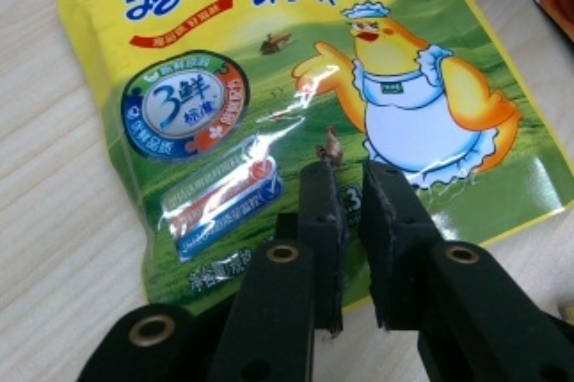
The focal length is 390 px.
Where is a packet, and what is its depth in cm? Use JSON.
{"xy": [271, 63], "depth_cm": 12.5}
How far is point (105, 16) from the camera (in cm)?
14.1
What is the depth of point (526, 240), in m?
0.13
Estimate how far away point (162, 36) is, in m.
0.14
